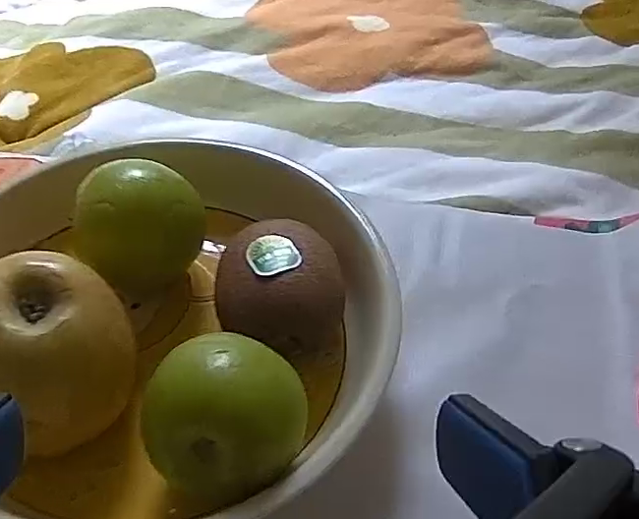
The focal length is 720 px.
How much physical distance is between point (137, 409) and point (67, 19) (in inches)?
31.27

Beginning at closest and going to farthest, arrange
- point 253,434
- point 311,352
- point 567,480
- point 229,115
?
point 567,480 < point 253,434 < point 311,352 < point 229,115

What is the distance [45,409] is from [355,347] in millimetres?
114

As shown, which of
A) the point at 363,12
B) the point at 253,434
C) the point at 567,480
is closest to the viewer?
the point at 567,480

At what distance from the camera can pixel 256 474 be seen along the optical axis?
0.217 m

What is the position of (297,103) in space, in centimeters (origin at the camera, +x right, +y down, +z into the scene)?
(-2.1, -15.8, 73.4)

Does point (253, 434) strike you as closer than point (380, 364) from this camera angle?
Yes

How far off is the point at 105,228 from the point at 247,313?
70 mm

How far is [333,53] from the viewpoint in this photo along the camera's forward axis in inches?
31.25

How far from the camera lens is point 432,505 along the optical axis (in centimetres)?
24.7

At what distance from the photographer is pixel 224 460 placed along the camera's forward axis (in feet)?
0.709

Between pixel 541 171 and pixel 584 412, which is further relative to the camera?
pixel 541 171

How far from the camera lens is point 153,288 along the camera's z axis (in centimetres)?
30.0

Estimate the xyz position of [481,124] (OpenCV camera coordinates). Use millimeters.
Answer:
(162, -132, 706)

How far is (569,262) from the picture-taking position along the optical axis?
0.324 meters

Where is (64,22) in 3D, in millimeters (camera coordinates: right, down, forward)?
(-332, -315, 892)

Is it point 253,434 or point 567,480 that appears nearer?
point 567,480

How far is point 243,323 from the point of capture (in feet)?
0.873

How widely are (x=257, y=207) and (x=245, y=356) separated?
0.389ft

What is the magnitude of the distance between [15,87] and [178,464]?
68.8 centimetres

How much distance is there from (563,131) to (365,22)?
0.934 feet

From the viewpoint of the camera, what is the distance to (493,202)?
61.0 centimetres

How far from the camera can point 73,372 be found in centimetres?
22.5
